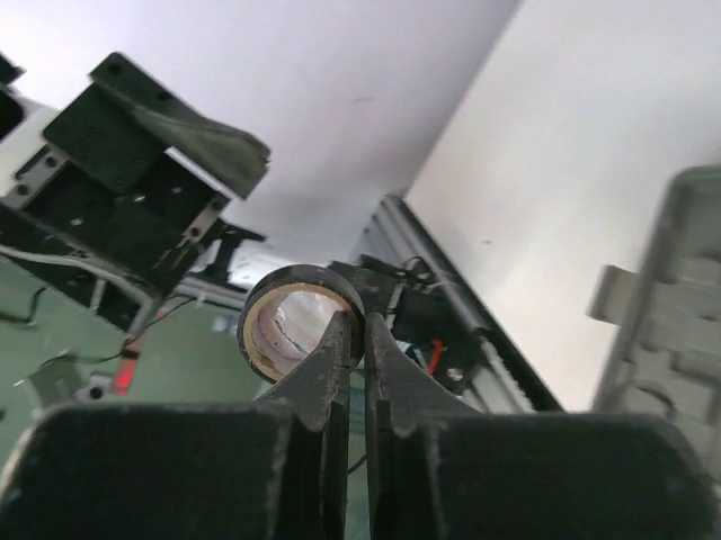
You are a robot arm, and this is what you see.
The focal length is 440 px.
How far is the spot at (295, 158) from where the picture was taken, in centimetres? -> 70.7 centimetres
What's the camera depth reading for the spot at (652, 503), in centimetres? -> 3.0 centimetres
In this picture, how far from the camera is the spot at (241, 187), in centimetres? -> 21.9 centimetres
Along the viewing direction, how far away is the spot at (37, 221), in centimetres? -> 19.7 centimetres
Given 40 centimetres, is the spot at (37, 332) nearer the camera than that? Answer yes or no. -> No
